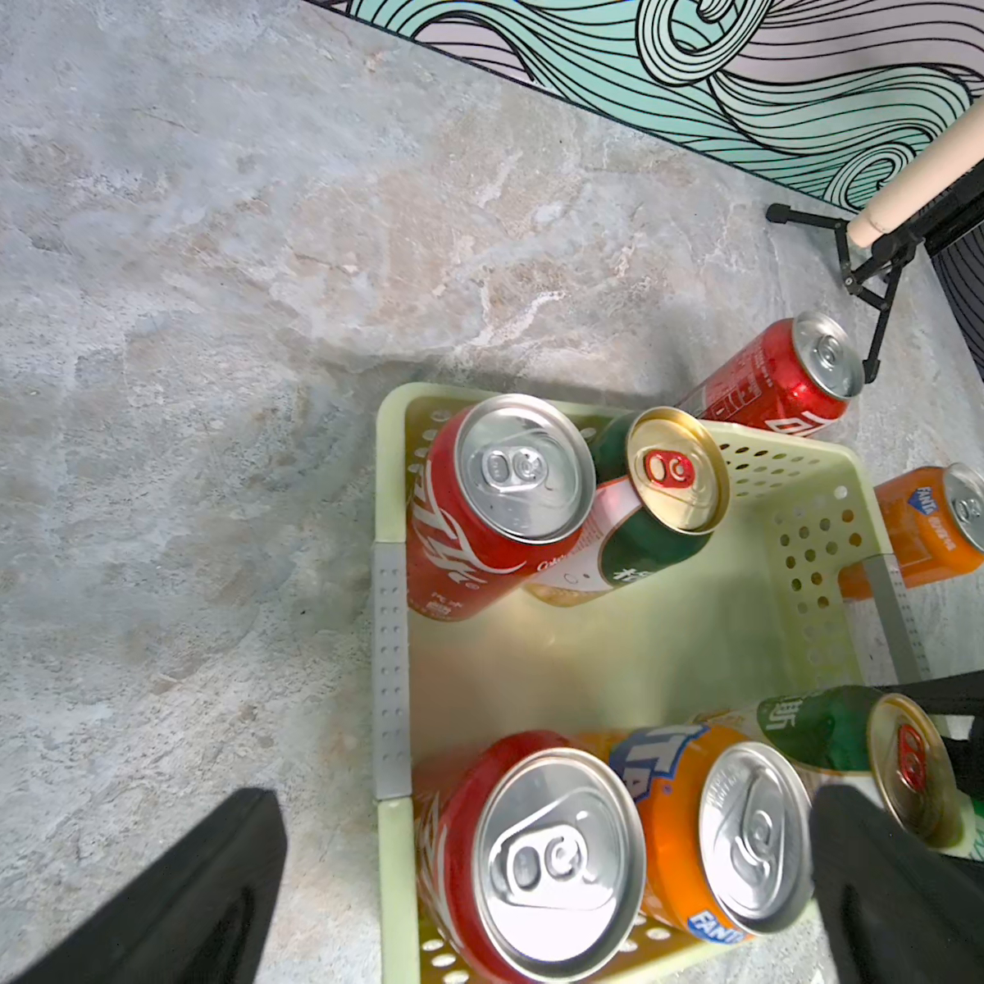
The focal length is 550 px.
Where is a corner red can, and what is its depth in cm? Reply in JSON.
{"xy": [502, 494], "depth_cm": 18.9}
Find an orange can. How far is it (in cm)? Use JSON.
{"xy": [940, 503], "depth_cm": 31.7}
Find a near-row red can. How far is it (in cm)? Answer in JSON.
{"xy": [530, 825], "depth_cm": 15.7}
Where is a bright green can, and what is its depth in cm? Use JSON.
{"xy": [661, 503], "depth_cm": 21.8}
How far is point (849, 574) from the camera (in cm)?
33.8
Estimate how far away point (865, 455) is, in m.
0.500
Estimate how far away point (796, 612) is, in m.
0.367
